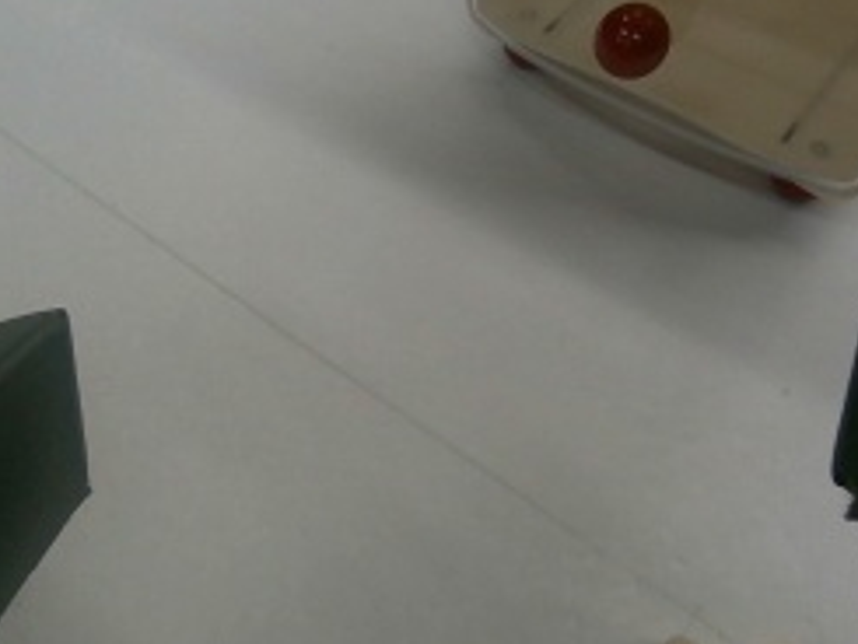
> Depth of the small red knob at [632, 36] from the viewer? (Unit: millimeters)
Depth: 175 mm.
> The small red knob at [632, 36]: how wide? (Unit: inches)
Best guess: 0.6 in.
